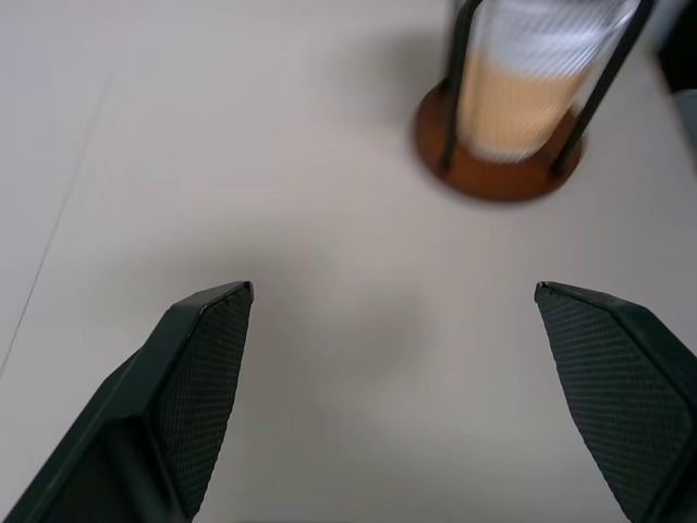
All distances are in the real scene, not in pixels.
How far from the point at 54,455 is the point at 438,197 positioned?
0.239 meters

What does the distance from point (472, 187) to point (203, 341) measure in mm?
216

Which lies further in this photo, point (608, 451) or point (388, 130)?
point (388, 130)

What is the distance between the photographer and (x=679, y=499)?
0.063 m

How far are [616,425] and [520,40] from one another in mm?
175

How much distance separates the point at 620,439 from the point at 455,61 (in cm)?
19.5

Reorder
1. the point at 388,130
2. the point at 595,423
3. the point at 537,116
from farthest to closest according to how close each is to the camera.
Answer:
the point at 388,130
the point at 537,116
the point at 595,423

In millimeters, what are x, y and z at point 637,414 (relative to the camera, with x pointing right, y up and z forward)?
(46, -24, 68)

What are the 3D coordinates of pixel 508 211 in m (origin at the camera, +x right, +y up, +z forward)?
(0.095, 0.031, 0.256)

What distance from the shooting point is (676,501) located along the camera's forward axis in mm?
63

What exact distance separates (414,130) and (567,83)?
0.102 meters

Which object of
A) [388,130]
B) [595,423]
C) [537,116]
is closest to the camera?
[595,423]

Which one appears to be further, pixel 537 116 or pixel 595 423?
pixel 537 116

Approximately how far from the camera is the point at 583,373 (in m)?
0.084

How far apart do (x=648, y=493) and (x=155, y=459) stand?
74 mm

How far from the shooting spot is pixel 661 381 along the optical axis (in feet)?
0.205

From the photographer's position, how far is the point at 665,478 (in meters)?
0.062

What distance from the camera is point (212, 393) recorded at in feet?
0.252

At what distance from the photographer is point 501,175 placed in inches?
10.14

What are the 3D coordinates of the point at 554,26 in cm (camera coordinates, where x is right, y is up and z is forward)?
(8.7, 10.1, 18.0)

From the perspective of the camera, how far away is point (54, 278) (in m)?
0.268

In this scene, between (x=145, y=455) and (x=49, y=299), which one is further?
(x=49, y=299)

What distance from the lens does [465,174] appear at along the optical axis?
0.856 ft
